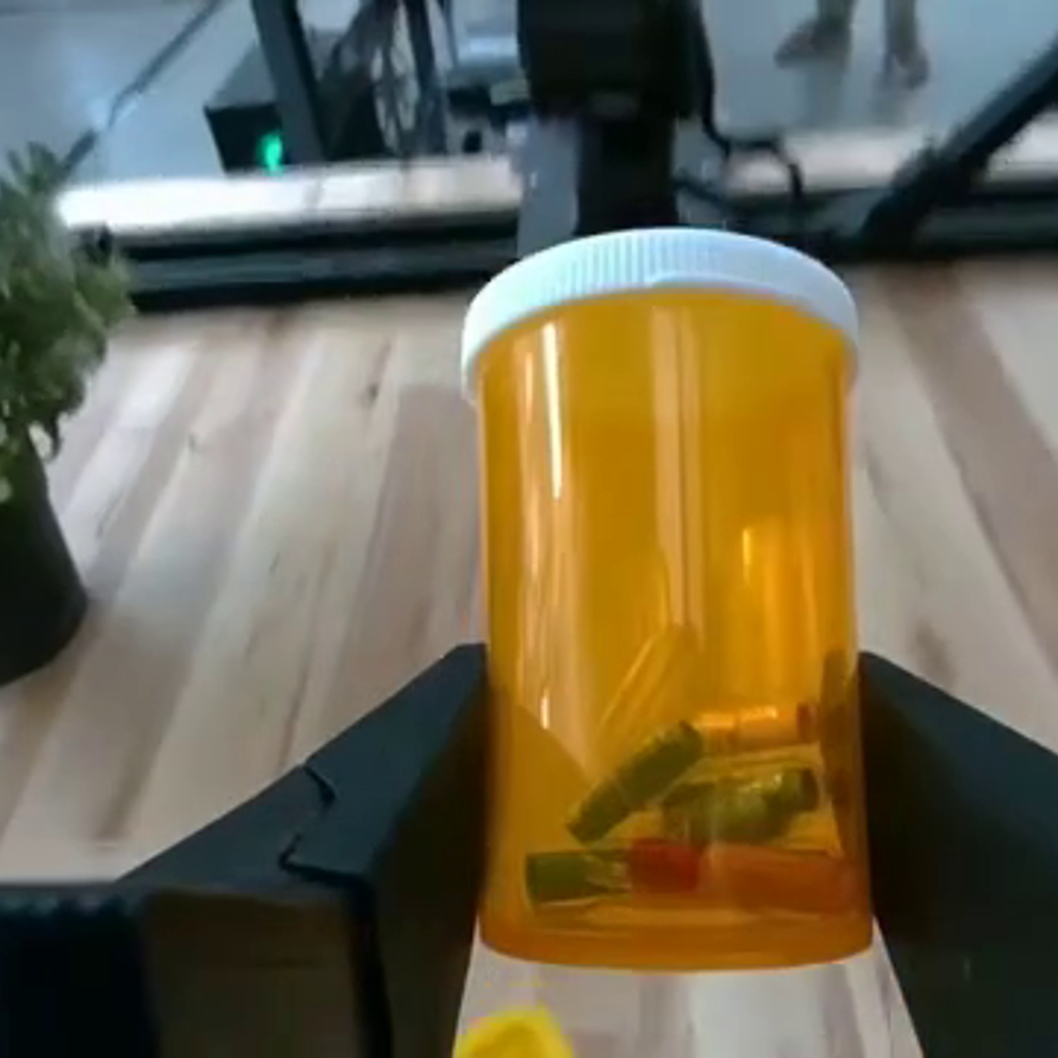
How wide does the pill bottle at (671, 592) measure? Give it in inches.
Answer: 1.4 inches, roughly.
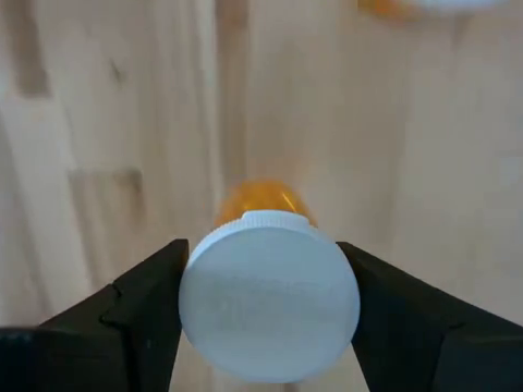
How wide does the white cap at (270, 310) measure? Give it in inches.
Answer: 1.7 inches, roughly.
